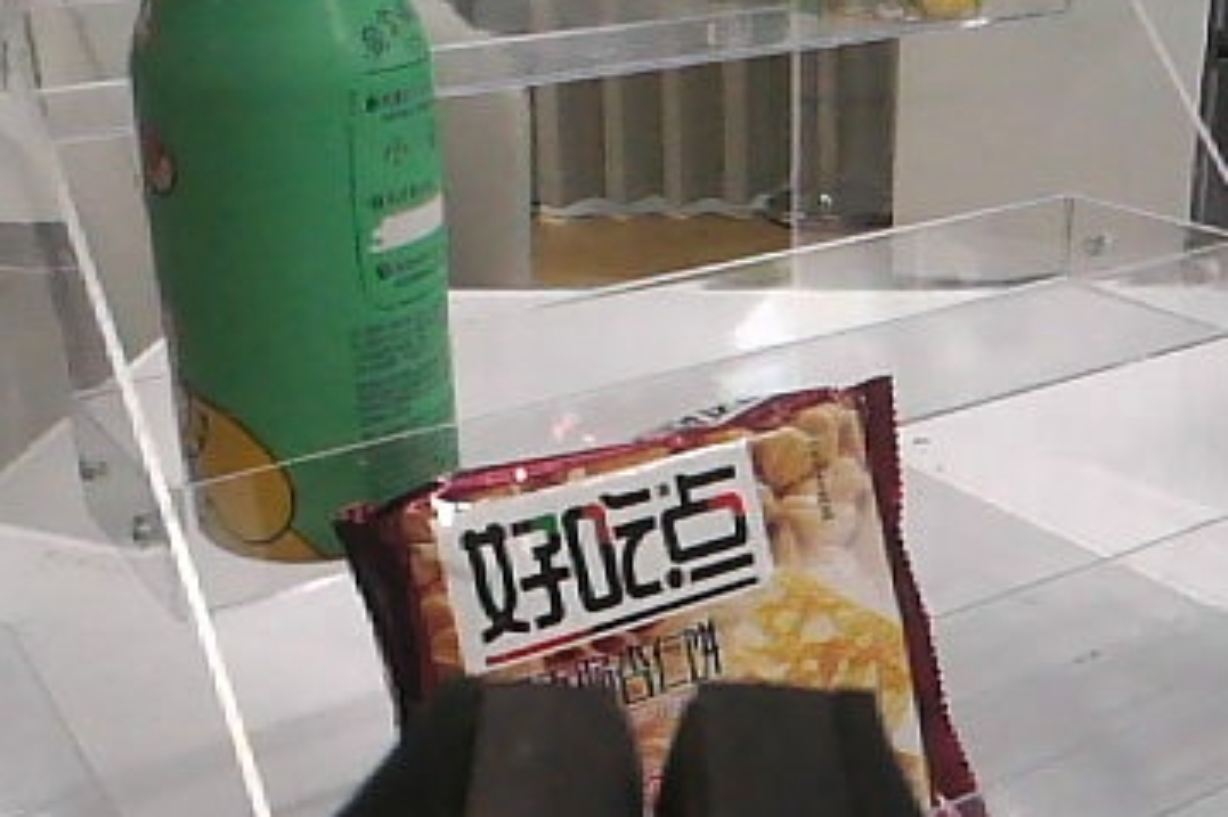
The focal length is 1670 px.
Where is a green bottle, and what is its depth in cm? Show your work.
Position in the image: (278, 63)
Endpoints: (141, 133), (433, 101)
Size in the image = √((433 - 141)² + (133 - 101)²) = 294 px
True size ≈ 6.3 cm
Distance from the camera = focal length · true size / size in the image = 1670 · 6.3 / 294 = 35.8 cm
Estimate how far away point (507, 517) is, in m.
0.35
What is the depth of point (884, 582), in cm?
40.7
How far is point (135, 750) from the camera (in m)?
0.51
